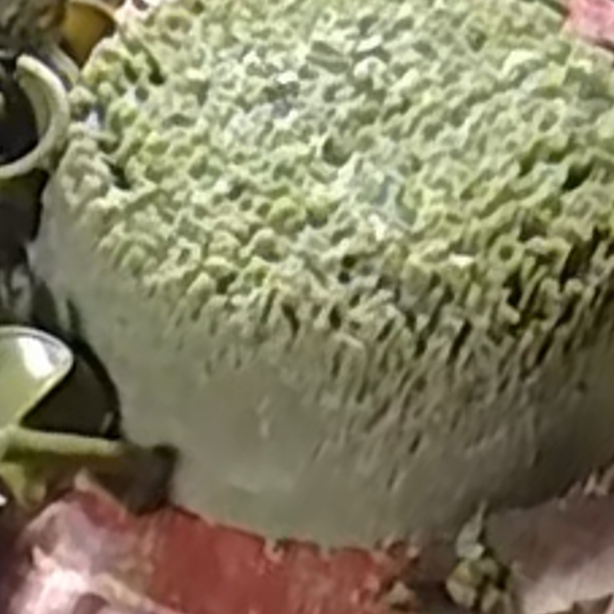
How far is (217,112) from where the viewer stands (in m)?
0.257

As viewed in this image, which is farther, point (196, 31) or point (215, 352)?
point (196, 31)

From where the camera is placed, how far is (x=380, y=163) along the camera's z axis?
0.250 meters

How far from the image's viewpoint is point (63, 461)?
0.750ft

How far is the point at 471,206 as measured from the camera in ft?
0.795

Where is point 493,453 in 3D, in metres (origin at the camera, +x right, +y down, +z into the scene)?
(0.029, 0.022, 0.245)

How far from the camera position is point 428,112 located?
26.0 centimetres

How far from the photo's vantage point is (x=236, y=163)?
0.820 ft

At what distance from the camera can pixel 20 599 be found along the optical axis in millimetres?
239

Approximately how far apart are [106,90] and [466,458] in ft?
0.282

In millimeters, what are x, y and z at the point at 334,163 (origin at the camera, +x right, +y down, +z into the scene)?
(4, -23, 250)

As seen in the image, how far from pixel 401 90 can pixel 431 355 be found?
0.054 m

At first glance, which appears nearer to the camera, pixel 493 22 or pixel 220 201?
pixel 220 201

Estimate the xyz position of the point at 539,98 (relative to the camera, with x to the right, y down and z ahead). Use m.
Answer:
(0.039, -0.035, 0.264)

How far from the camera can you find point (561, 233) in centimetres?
24.1

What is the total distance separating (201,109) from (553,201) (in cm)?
6.0

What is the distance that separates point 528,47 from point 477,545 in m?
0.088

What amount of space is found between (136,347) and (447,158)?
58 millimetres

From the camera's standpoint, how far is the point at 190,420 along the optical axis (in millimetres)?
243

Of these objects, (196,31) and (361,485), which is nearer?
(361,485)
